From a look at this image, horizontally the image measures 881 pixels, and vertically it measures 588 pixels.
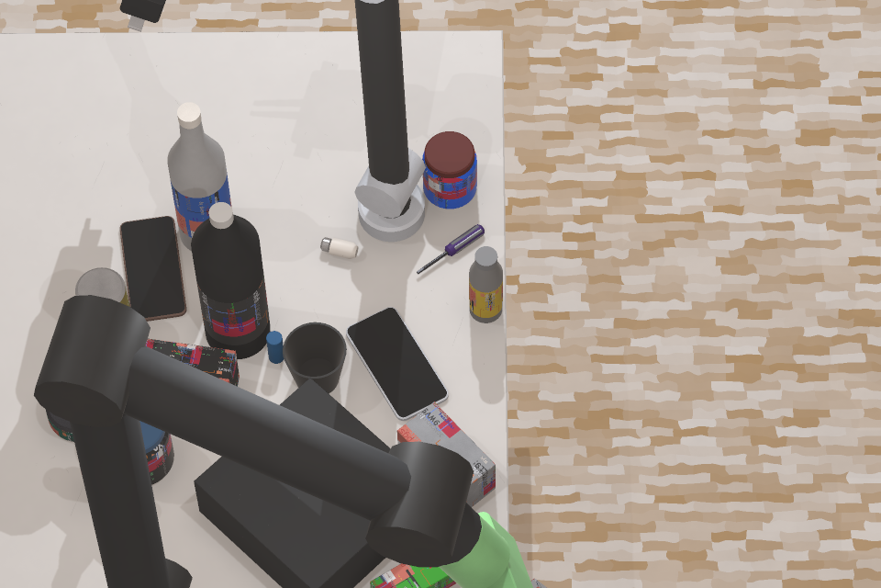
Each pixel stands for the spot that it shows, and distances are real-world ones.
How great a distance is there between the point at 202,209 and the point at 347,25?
1197 mm

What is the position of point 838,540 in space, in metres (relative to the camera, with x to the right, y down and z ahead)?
(0.617, 0.382, 4.638)

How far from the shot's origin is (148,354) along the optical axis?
3.138 metres

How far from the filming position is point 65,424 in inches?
154.55

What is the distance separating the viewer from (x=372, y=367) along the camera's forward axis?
399.2cm

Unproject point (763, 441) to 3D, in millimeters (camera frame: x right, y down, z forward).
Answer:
(509, 233, 4723)

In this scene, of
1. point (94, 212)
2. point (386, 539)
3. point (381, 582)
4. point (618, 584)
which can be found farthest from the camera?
point (618, 584)

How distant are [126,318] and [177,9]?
82.08 inches

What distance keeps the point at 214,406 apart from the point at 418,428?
2.489 feet

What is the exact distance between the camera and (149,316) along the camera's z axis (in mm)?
4034

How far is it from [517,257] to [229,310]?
108.0cm

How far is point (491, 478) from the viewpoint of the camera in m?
3.874

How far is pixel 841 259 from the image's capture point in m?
4.883

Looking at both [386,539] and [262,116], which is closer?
[386,539]

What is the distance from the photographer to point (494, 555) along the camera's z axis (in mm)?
3314

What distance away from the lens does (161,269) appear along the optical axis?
13.352 ft

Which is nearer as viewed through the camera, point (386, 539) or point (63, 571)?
point (386, 539)

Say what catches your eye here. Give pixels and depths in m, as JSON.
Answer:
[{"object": "cylinder", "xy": [274, 346], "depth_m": 3.964}]
